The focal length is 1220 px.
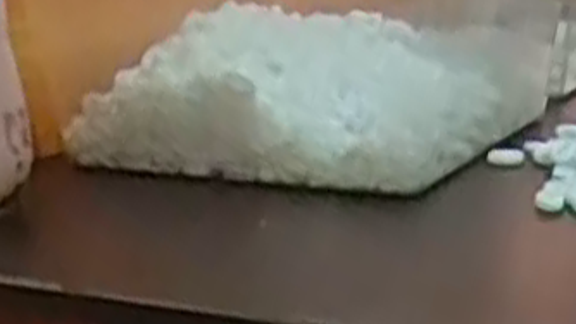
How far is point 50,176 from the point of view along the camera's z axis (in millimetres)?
778

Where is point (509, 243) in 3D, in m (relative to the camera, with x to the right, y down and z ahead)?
(0.125, 0.046, 0.681)

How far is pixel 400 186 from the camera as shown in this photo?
0.691 metres

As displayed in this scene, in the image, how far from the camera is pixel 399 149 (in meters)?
0.688

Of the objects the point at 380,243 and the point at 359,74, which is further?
the point at 359,74

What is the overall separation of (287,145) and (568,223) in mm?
173

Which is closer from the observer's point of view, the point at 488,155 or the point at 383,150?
the point at 383,150

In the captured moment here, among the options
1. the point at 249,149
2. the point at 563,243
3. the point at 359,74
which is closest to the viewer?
the point at 563,243

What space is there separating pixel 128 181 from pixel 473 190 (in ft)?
0.710

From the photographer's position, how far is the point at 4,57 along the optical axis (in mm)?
683

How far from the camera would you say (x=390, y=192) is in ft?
2.283

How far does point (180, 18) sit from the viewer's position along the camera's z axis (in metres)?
0.846

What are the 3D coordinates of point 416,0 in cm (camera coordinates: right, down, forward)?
(11.1, -13.9, 104.5)

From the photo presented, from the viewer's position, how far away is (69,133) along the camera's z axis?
797 mm

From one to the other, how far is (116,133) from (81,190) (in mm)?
42

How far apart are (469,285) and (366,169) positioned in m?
0.098

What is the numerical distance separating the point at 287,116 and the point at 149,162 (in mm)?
99

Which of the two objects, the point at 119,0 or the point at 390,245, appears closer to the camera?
the point at 390,245

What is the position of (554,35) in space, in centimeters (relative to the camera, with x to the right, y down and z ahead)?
(21.8, -10.4, 98.5)

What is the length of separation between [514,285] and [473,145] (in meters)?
0.103

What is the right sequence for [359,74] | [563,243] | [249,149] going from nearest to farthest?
[563,243] < [249,149] < [359,74]

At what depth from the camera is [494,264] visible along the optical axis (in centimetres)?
69.8

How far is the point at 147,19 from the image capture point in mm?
825
